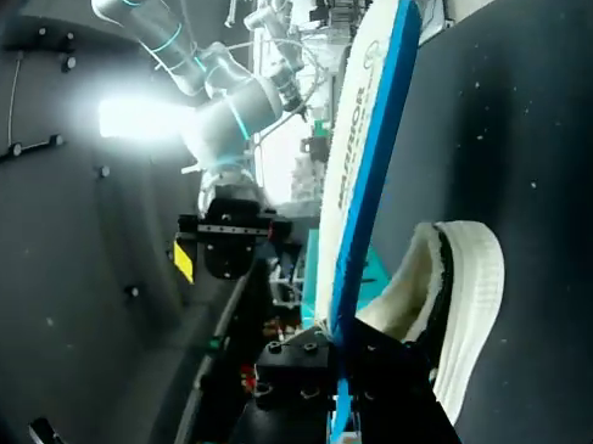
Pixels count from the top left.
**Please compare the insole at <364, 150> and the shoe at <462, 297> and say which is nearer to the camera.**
insole

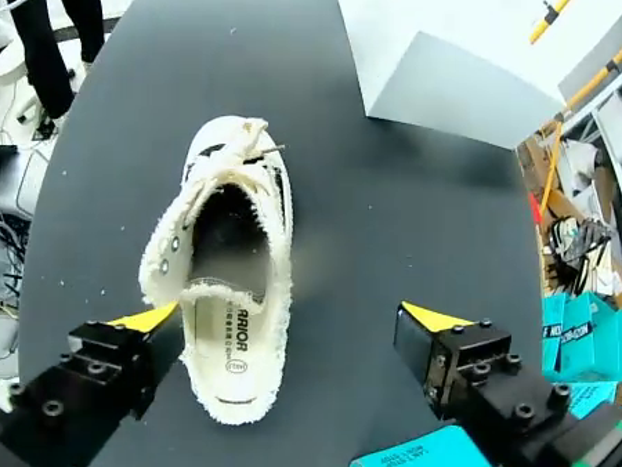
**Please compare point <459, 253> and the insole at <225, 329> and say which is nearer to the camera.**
insole at <225, 329>

